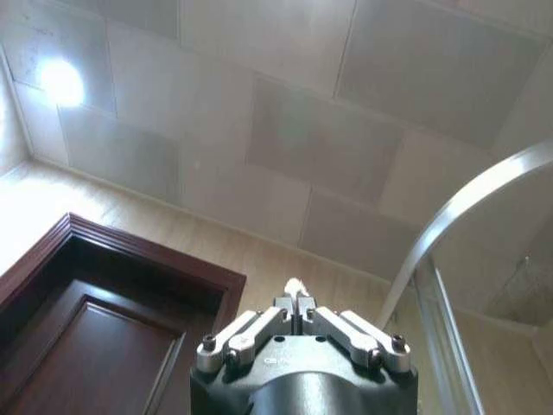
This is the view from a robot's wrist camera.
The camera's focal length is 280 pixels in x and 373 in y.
How far back from the lens is the point at 285,200?
approximately 1305 mm

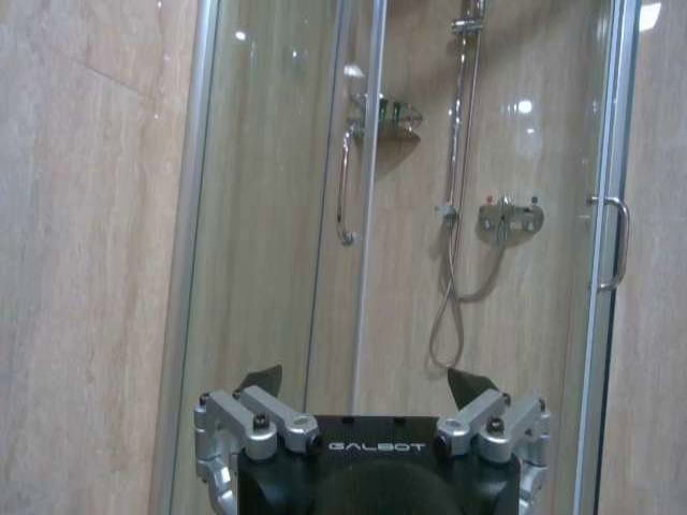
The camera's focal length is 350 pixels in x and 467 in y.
How far back from the lens is the point at 626,485?
approximately 1041 mm

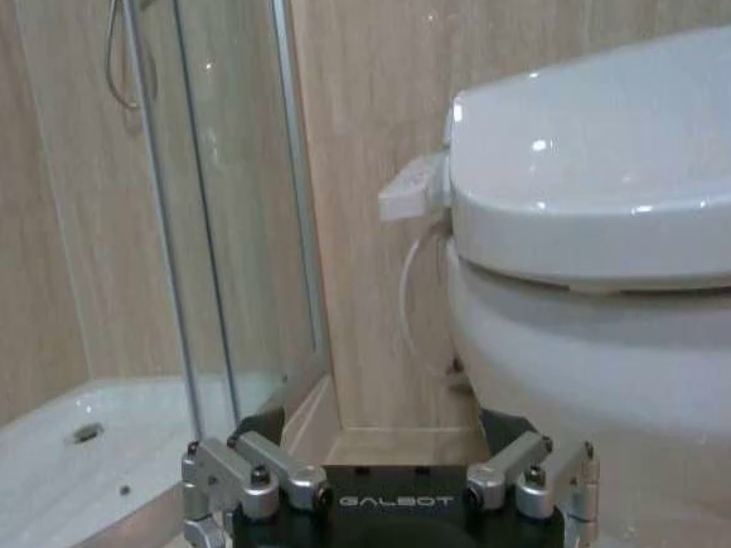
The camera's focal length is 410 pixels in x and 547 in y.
How far back from the lens is the point at 32,260?
approximately 1239 mm

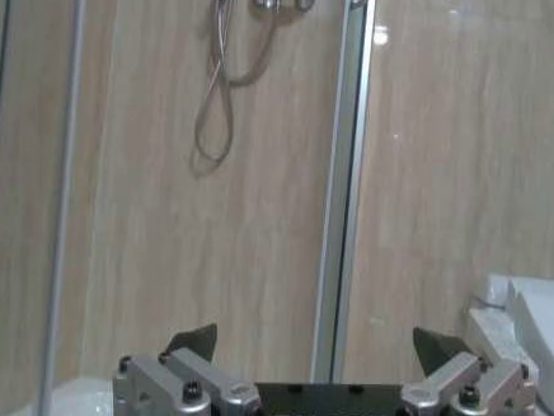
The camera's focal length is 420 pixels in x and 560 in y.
How far back from the lens is the point at 320,124?
approximately 1363 mm

